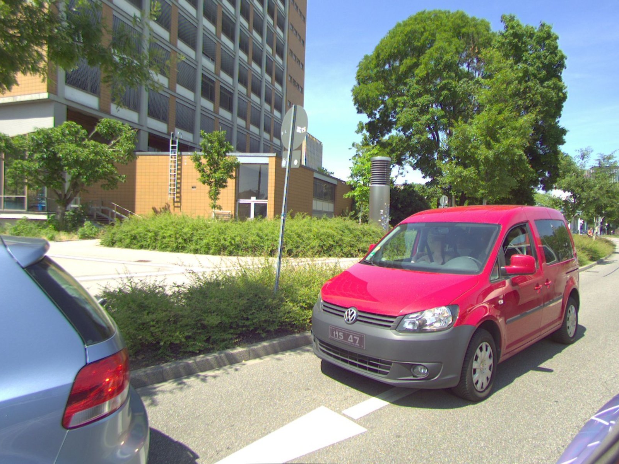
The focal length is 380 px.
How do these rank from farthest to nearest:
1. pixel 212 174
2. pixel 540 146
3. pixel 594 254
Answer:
1. pixel 540 146
2. pixel 594 254
3. pixel 212 174

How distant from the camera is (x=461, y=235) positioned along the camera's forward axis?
5.87 m

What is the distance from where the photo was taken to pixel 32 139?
18999 millimetres

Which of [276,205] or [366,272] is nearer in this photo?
[366,272]

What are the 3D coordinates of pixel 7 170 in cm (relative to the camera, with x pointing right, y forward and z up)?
(-1477, 1820, 290)

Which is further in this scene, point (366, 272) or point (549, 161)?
point (549, 161)

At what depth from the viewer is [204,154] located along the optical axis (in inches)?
653

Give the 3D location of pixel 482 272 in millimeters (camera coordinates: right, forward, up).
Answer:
(1611, 3661, -366)

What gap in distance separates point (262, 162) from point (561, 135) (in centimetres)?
2205

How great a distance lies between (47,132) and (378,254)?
20.7 metres

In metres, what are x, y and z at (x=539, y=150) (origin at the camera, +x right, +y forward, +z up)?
(18.87, 32.29, 6.41)

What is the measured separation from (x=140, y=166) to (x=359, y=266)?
23.2 meters

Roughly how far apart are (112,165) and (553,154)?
31303 mm

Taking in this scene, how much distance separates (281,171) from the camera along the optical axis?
23020mm

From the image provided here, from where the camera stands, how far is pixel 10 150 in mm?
18830

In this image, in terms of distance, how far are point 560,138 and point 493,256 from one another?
30.6m

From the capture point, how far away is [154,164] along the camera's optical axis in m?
23.8

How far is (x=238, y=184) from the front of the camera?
76.4 feet

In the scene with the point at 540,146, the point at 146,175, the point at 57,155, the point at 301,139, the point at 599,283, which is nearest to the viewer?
the point at 301,139

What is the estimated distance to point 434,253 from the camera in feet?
17.5

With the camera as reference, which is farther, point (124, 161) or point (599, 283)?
point (124, 161)

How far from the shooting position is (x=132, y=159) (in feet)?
65.1

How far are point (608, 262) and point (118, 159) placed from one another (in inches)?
984
